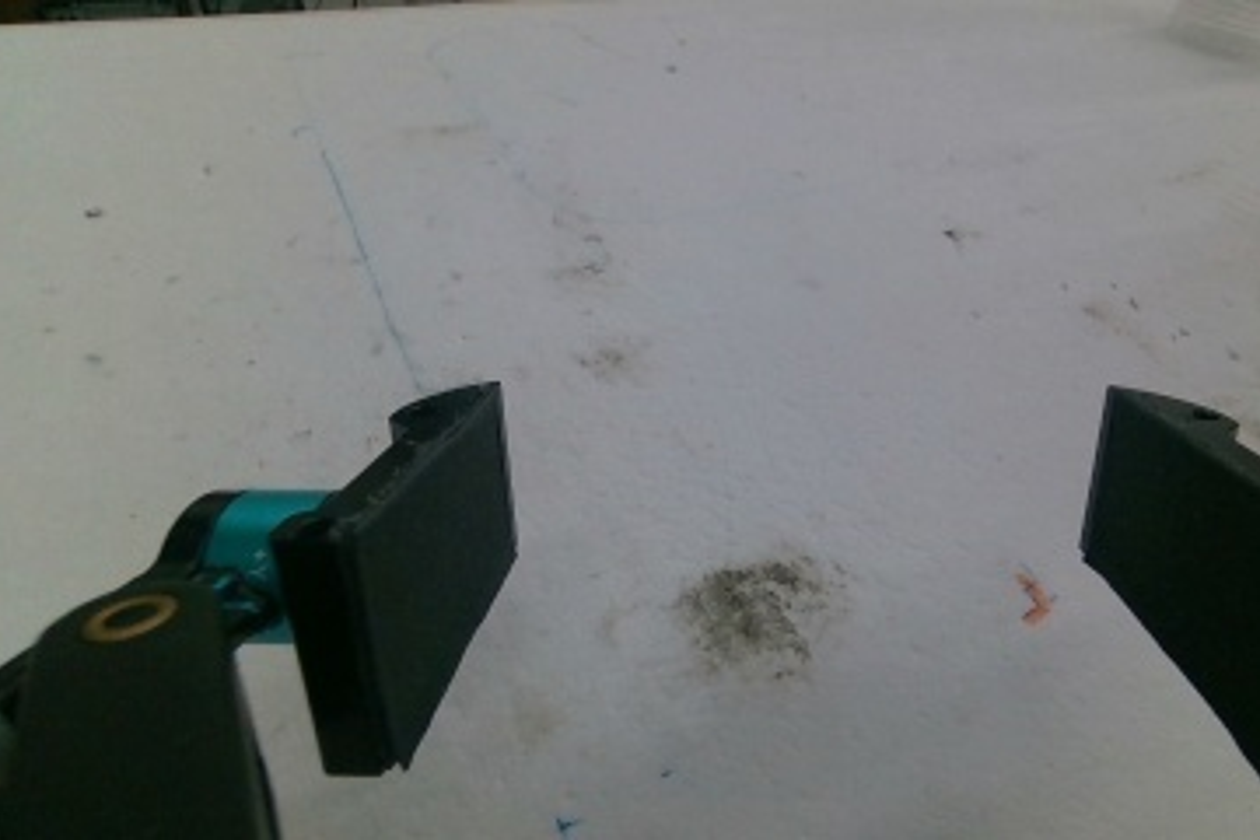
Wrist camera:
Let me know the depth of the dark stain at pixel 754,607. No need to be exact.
Around 0.14 m.
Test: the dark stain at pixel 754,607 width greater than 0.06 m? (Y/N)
N.
